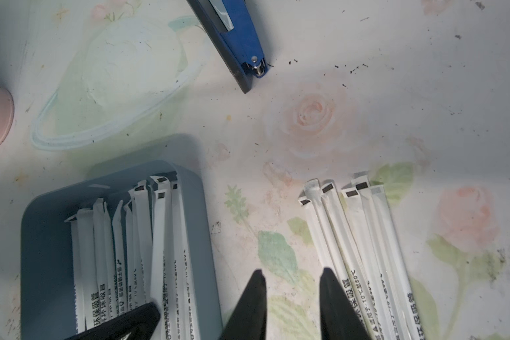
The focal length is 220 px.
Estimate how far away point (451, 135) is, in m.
0.193
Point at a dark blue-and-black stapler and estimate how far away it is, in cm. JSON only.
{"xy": [229, 28], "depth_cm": 22.5}
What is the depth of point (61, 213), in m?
0.249
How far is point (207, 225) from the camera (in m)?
0.225
